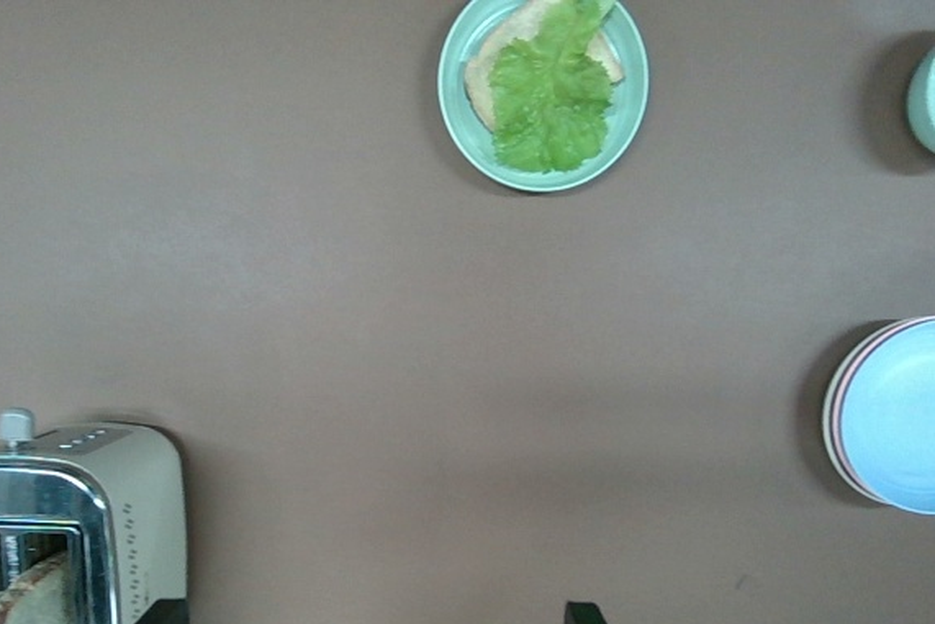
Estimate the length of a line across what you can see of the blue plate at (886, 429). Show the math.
True size ≈ 16.7 cm
Edge pixels: (886, 338), (886, 501)
Apparent size = 501 - 338 = 163 px
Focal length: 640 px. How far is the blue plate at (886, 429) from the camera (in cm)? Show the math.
Depth = focal length · true size / apparent size = 640 · 16.7 / 163 = 65.6 cm
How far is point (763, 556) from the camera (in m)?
0.692
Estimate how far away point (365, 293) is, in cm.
64.2
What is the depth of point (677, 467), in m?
0.675
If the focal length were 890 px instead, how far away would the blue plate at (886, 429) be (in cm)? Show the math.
Depth = focal length · true size / apparent size = 890 · 16.7 / 163 = 91.2 cm
